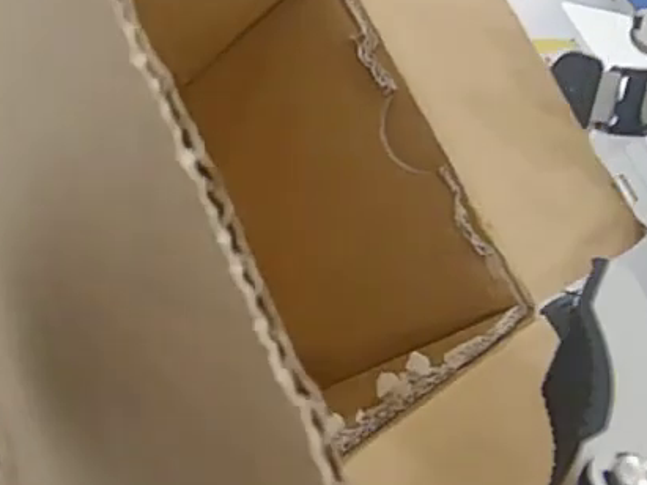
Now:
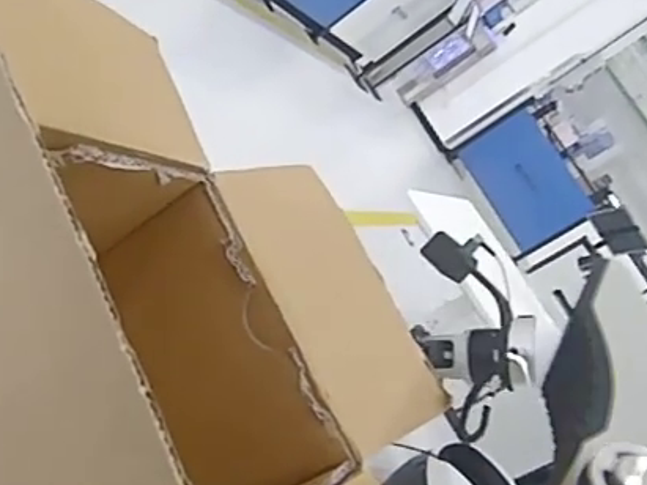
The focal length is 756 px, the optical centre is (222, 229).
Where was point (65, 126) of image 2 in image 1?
out of view
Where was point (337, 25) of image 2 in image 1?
out of view
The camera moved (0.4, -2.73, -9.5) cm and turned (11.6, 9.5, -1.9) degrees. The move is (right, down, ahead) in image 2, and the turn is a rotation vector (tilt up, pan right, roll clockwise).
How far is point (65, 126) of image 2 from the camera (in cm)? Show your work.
In image 1: out of view, so can't triangulate
Estimated depth ≈ 41.0 cm
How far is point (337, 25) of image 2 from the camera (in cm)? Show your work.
In image 1: out of view, so can't triangulate
Estimated depth ≈ 545.7 cm
